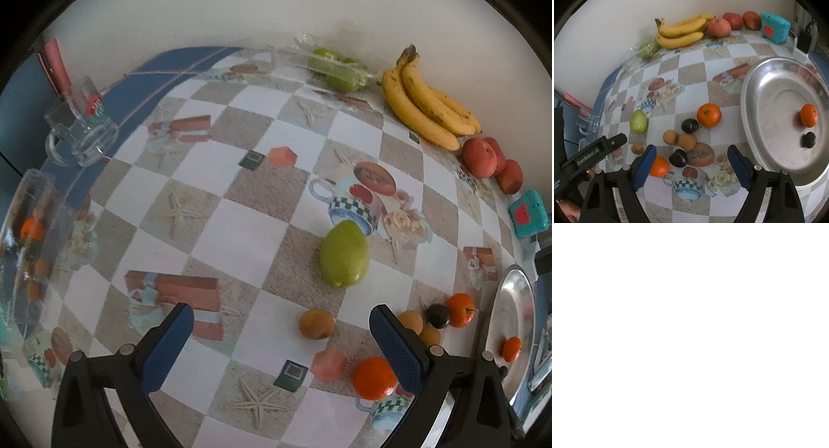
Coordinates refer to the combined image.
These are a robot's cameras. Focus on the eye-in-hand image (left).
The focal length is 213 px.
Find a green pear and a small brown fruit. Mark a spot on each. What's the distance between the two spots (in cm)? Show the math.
Green pear: pixel (344, 258), depth: about 14.4 cm
Small brown fruit: pixel (315, 324), depth: about 14.2 cm
Difference across the image: about 5.1 cm
Depth difference = 14.4 - 14.2 = 0.2 cm
Total distance = sqrt(difference across the image^2 + depth difference^2) = sqrt(5.1^2 + 0.2^2) = 5.1 cm
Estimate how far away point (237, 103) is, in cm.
23.0
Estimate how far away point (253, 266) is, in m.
0.171
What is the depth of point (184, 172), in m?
0.196
